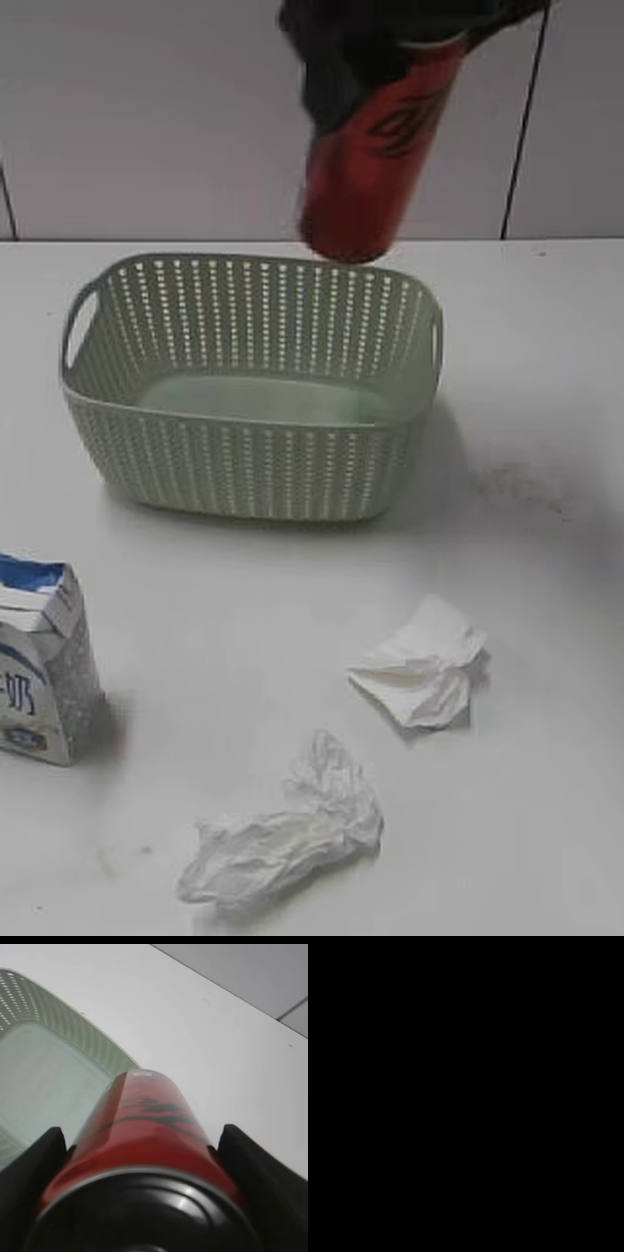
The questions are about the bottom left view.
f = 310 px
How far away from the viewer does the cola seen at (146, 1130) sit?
3.4 in.
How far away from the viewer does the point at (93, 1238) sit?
2.9 in.
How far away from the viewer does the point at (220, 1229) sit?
2.9 in.
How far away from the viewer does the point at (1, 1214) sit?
2.7 in.
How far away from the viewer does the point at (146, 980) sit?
15.6 in.
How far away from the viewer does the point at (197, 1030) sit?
15.5 in.
